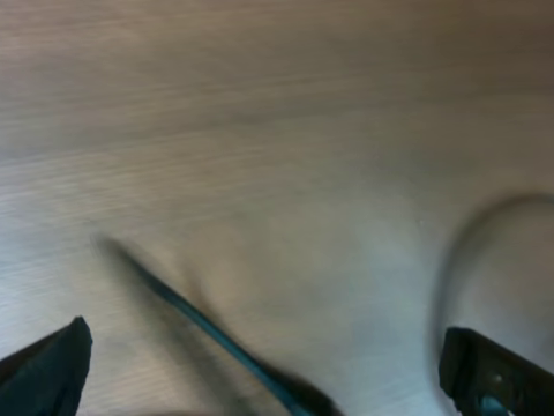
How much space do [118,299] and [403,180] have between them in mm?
178

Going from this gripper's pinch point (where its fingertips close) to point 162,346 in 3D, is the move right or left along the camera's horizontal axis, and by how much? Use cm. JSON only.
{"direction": "left", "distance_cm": 5.7}

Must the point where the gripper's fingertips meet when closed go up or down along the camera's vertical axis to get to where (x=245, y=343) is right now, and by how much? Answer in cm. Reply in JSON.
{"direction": "down", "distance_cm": 3.8}

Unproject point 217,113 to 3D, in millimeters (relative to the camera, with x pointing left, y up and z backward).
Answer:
(34, 53, -210)

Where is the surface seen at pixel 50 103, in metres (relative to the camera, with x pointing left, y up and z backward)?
(0.116, 0.054, -0.189)

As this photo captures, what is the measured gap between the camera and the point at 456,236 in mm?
241

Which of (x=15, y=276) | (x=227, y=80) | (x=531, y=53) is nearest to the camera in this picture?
(x=15, y=276)

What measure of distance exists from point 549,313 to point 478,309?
5.8cm

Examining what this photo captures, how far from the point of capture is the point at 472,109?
0.255 metres

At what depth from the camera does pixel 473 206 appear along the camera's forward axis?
24.7cm

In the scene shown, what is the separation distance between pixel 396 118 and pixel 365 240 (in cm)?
8.2

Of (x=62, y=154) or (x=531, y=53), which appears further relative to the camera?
(x=531, y=53)

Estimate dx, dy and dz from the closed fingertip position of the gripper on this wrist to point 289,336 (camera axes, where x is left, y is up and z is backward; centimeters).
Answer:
(-0.8, -3.6, -11.2)

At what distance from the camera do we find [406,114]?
24.1 cm

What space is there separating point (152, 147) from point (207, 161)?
30 millimetres

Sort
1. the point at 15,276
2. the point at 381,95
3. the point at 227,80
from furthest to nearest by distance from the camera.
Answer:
the point at 381,95 > the point at 227,80 > the point at 15,276

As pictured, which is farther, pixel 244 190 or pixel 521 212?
pixel 521 212

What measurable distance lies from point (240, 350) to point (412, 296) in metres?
0.108

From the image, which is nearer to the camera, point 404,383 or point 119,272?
point 119,272

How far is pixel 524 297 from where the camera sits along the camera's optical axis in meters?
0.249

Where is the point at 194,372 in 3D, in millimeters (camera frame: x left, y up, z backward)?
(43, -85, -192)

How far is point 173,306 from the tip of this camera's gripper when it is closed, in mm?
112

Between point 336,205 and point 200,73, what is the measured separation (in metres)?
0.109

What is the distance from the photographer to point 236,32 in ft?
0.716

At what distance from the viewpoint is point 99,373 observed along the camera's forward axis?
7.12 inches

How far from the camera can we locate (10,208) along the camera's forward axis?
179mm

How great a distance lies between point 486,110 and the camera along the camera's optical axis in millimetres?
258
